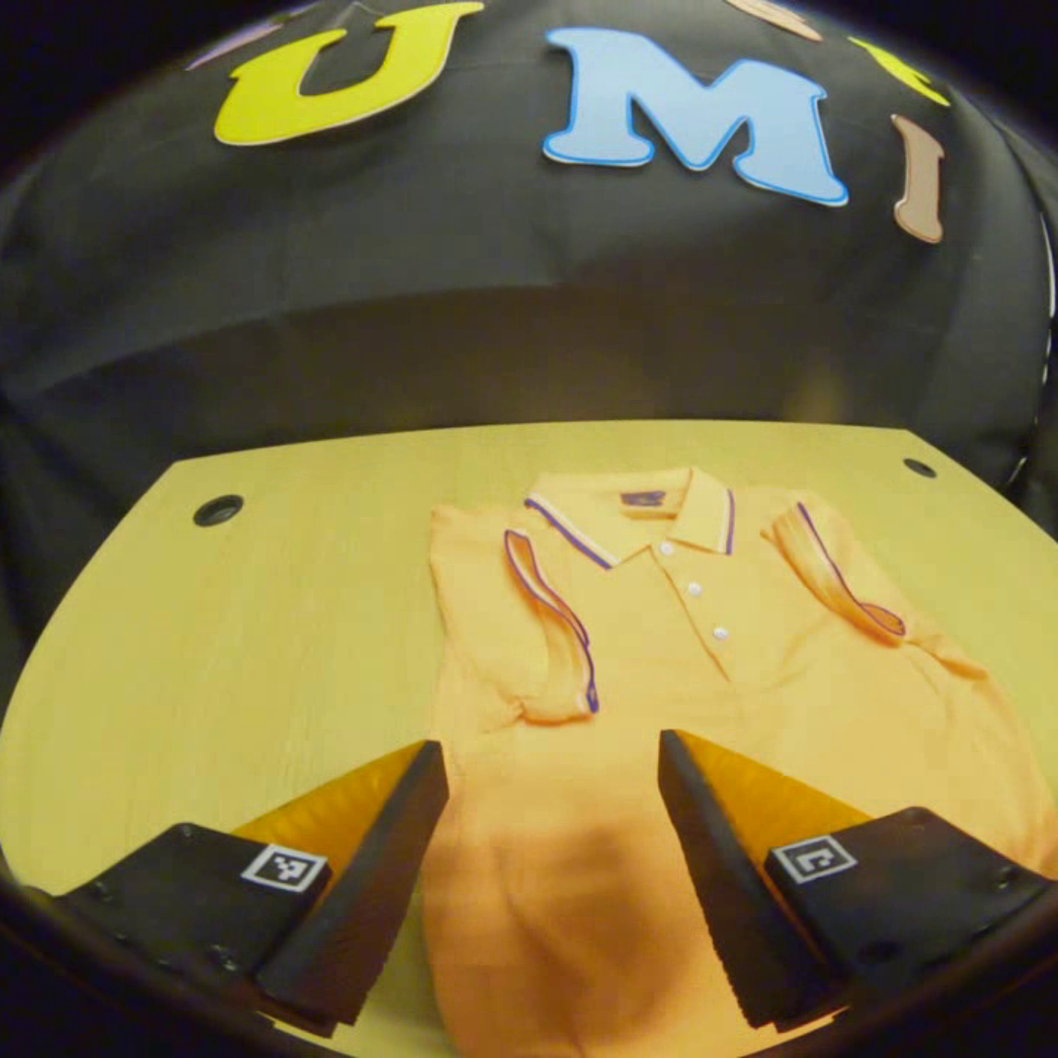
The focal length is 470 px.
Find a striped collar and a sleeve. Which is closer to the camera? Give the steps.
Striped collar: pixel (616, 512), depth ≈ 38.5 cm
Sleeve: pixel (519, 670), depth ≈ 25.2 cm
Comparison: 25.2 < 38.5
Answer: sleeve
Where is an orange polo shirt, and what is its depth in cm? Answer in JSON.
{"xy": [661, 600], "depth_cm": 31.2}
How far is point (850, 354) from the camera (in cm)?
52.3
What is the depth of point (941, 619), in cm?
28.6
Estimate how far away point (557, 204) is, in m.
0.396
